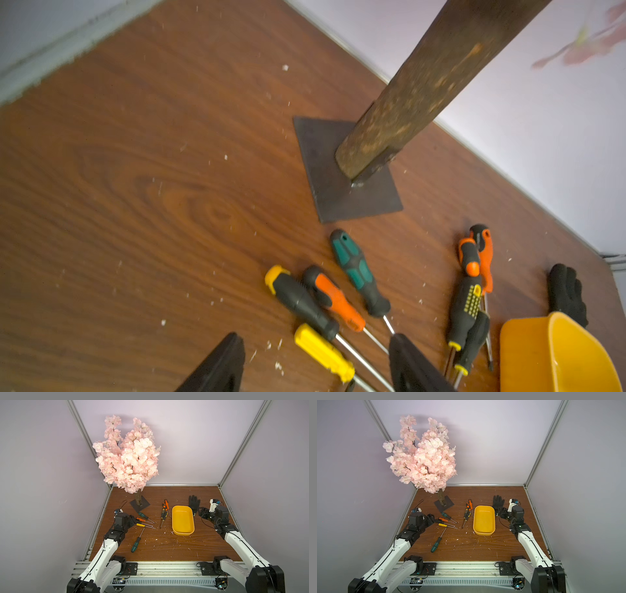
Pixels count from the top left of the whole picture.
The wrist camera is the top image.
Suppose you drive the end effector forward by 5 cm. Would you still come up short of the yellow handle @ (321, 353)? Write 1 for yes and 0 for no. Answer: 1
Q: in the gripper's frame, how should the end effector translate to align with the yellow handle @ (321, 353) in centimeters? Number only. Positive means right and down. Answer: (+1, +12)
